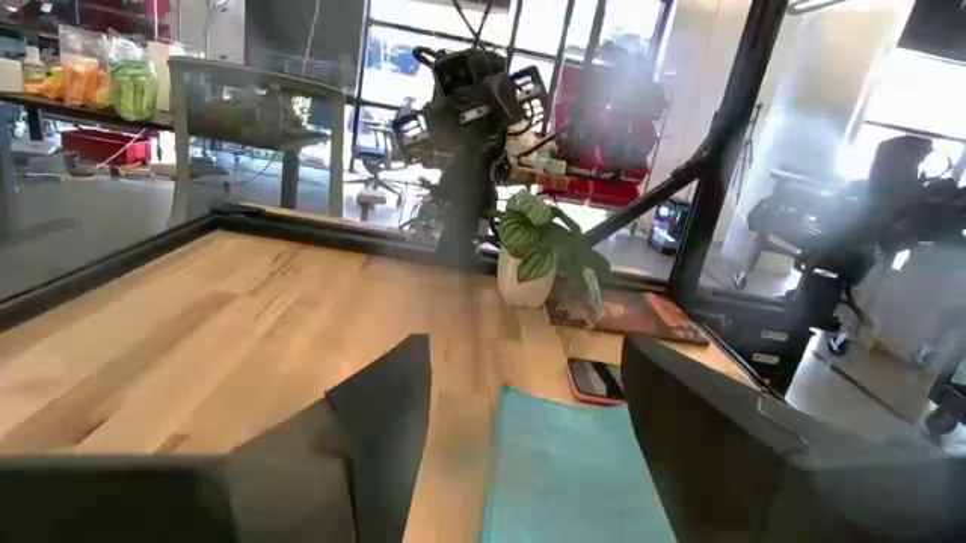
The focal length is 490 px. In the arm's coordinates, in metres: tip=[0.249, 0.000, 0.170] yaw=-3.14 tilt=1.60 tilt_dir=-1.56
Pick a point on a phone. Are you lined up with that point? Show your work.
Phone: at (599, 382)
Spot straight below the gripper: below the image
Offset right in the image ≈ 0.128 m
Offset up in the image ≈ 0.313 m
Image right, in the arm's axes = (cos(yaw), sin(yaw)) = (cos(-3.14), sin(-3.14)) = (-1.000, -0.002)
Image up, in the arm's axes = (-sin(yaw), cos(yaw)) = (0.002, -1.000)
Move = offset right * image right + offset up * image up = 0.128 * (-1.000, -0.002) + 0.313 * (0.002, -1.000) = (-0.127, -0.313) m
New position = tip + move = (0.249, 0.000) + (-0.127, -0.313) = (0.122, -0.313) m
Length of the move = sqrt((-0.127)^2 + (-0.313)^2) = 0.338 m
Lined up (within 0.02 m)? 0.338 >= 0.02, so no
